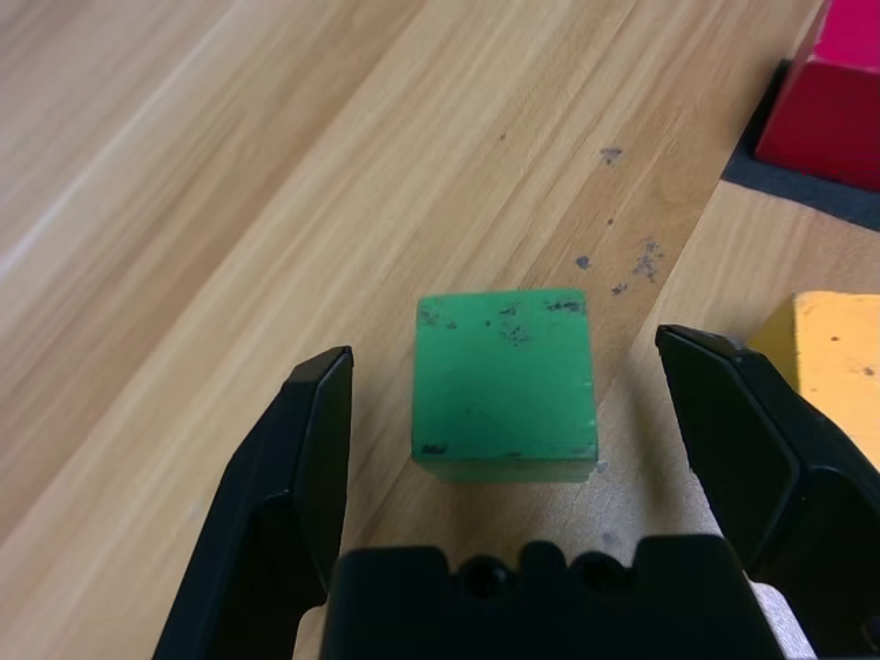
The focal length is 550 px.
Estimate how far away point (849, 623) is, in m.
0.072
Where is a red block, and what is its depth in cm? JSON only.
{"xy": [822, 124], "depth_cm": 14.9}
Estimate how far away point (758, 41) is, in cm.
19.0
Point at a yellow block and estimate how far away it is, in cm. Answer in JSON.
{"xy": [820, 337], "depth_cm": 11.9}
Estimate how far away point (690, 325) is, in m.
0.157
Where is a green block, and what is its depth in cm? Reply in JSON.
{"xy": [502, 391], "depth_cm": 11.8}
